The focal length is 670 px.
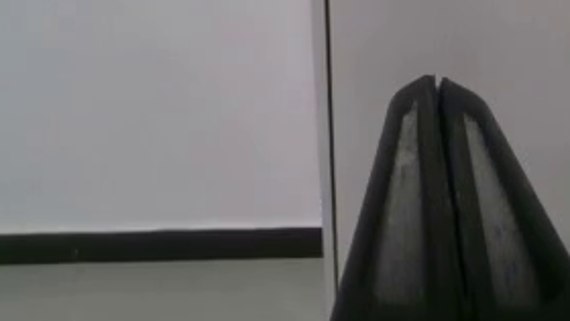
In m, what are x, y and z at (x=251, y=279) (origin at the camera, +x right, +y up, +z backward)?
(-0.050, -0.190, -1.101)

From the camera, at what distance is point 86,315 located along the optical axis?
1.090 metres

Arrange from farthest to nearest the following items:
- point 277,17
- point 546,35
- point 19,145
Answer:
point 19,145, point 277,17, point 546,35

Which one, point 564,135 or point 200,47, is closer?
point 564,135

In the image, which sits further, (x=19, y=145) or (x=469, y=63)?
(x=19, y=145)

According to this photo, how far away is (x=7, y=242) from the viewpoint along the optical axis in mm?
1119

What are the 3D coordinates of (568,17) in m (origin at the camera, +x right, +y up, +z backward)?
(0.197, 0.100, -0.440)

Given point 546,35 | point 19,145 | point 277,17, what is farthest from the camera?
point 19,145

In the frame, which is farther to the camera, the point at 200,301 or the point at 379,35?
the point at 200,301

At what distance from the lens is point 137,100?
0.905 metres

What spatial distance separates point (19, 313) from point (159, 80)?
0.473m

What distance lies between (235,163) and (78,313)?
1.157 feet

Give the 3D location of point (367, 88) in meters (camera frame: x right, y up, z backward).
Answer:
(0.061, 0.053, -0.488)

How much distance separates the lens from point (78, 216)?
1080 millimetres

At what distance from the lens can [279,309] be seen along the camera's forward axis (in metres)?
1.062

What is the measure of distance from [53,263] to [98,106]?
36.0 cm

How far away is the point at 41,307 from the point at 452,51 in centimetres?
86.3

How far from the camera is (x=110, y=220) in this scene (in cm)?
108.5

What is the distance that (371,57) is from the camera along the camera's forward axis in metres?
0.468

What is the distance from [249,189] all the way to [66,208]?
28.0 cm

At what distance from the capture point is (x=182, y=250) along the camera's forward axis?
3.692 ft

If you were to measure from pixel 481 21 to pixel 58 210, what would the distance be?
2.632 feet

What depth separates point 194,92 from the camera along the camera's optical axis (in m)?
0.887
